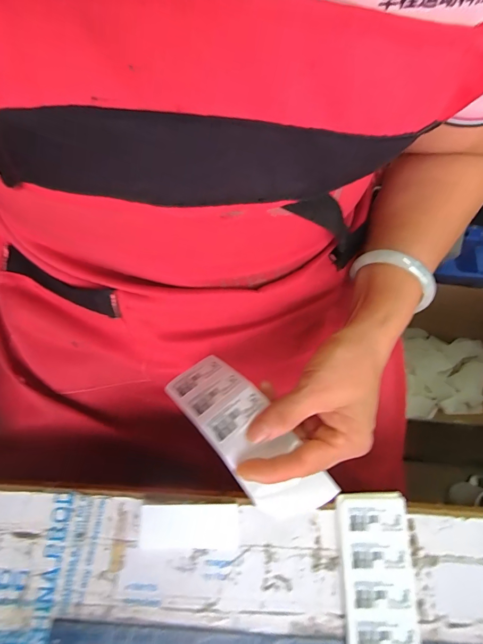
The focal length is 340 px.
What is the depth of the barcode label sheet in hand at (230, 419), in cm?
25.3
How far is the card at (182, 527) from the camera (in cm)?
27.3
